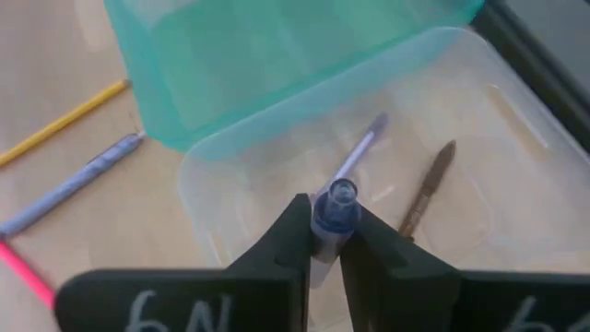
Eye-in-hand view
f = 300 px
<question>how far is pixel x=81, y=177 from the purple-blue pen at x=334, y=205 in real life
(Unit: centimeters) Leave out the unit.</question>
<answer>25.8</answer>
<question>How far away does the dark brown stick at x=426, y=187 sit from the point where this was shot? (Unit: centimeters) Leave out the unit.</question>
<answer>23.3</answer>
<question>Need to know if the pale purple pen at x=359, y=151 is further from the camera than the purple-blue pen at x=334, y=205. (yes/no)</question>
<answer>yes</answer>
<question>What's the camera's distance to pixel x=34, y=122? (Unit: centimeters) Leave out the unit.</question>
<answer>27.9</answer>
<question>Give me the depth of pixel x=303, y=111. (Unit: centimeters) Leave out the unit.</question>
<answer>24.8</answer>
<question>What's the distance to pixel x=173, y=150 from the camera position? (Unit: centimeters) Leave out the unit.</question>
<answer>26.2</answer>
